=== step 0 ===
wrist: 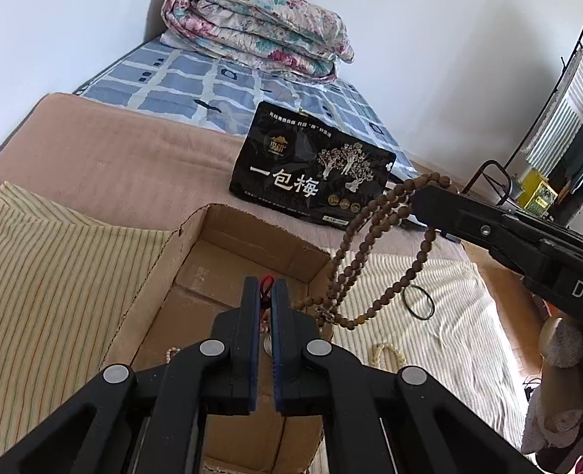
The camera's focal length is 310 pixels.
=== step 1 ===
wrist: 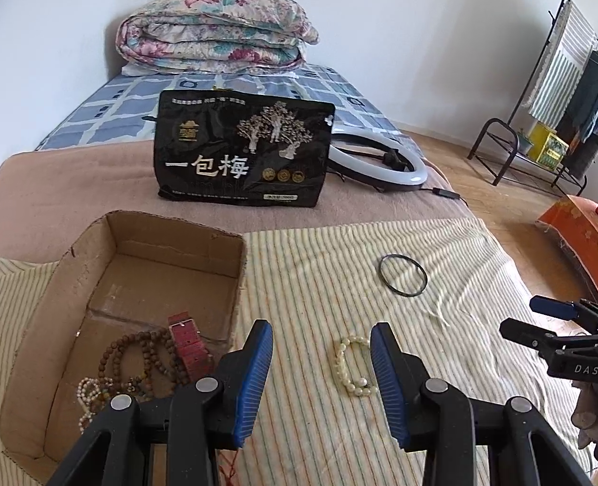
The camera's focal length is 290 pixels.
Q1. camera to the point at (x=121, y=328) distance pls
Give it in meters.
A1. 0.236 m

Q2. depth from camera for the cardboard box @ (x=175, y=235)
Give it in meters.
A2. 0.280 m

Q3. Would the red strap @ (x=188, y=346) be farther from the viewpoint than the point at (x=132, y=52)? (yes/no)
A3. no

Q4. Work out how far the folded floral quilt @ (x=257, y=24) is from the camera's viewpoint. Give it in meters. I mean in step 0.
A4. 0.907 m

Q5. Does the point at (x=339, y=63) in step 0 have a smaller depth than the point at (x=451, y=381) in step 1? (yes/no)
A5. no

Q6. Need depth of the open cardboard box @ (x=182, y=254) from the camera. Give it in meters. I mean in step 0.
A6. 0.329 m

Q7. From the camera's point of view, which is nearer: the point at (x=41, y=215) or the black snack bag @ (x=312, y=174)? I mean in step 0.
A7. the point at (x=41, y=215)

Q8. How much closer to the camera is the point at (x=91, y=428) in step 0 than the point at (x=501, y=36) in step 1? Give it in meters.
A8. 1.211 m

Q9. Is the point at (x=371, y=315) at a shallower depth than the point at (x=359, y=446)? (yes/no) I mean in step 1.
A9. no

